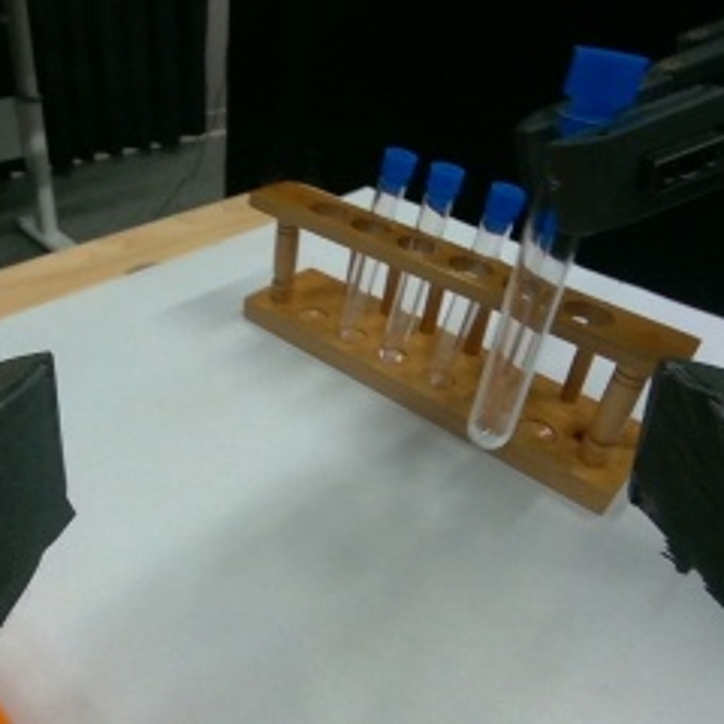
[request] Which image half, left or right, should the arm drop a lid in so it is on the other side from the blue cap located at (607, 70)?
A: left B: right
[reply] A
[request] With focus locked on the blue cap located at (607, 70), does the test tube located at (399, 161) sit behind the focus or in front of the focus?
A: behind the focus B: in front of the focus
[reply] A
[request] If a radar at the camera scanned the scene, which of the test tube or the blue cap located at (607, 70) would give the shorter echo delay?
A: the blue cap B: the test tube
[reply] A
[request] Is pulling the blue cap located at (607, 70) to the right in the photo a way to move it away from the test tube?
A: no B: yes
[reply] B
